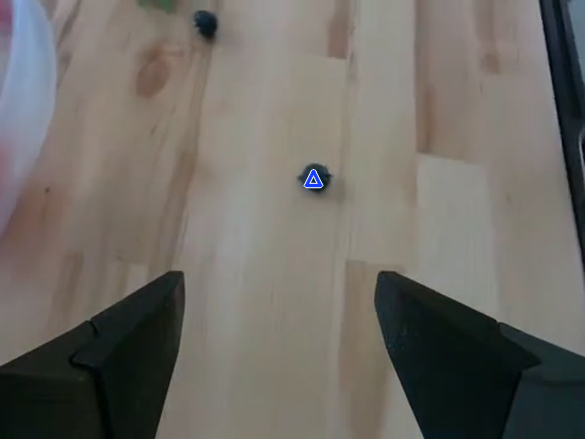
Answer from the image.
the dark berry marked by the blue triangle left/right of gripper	right
